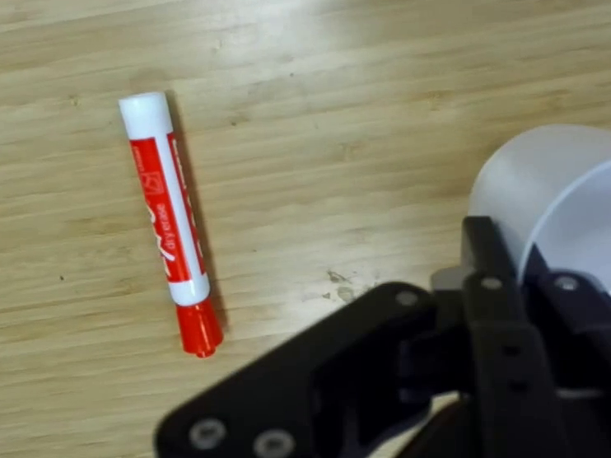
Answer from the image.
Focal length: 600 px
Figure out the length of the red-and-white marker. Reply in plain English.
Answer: Probably 12.4 cm.
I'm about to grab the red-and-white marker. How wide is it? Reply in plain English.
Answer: roughly 1.7 cm
